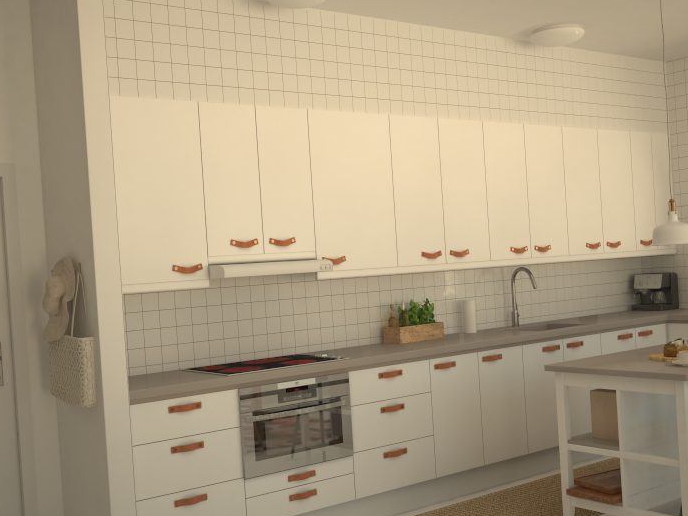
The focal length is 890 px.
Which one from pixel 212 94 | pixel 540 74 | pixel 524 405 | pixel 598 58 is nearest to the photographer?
pixel 212 94

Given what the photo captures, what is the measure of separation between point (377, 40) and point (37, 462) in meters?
3.04

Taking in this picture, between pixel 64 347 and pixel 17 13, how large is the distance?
167 centimetres

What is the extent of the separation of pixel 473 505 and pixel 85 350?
2461 millimetres

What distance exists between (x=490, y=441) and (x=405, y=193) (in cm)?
161

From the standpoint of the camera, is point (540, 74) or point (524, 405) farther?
point (540, 74)

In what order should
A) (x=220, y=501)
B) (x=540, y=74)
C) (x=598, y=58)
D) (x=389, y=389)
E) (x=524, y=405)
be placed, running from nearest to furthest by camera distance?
(x=220, y=501)
(x=389, y=389)
(x=524, y=405)
(x=540, y=74)
(x=598, y=58)

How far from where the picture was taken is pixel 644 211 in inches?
271

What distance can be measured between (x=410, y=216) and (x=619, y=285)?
2.60 meters

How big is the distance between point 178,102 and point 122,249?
2.66ft

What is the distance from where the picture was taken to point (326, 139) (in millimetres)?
5049

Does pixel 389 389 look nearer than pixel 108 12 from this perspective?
No

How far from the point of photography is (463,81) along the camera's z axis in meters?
5.75

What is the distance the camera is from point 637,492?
4334mm

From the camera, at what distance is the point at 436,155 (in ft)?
18.3

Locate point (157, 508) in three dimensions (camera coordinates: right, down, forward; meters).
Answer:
(-0.87, 1.16, 4.07)

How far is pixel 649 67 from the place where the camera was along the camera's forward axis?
702 cm

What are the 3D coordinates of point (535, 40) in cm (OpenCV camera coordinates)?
(125, -142, 587)

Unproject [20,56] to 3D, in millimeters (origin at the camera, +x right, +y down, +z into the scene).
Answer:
(-1586, -987, 4346)

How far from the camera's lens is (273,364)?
4701 mm

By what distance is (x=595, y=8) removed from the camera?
5.44 metres

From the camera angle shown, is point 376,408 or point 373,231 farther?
point 373,231

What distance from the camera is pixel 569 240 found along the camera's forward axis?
632 cm
